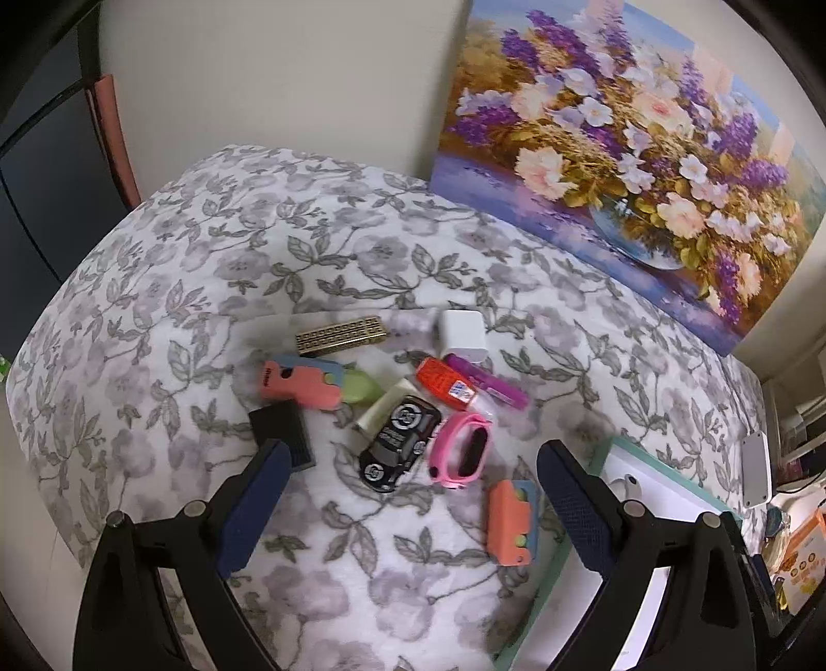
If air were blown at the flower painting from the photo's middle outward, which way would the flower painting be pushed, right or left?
Right.
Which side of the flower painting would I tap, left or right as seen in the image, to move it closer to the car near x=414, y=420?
Right.
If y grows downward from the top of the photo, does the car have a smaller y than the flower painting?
No.
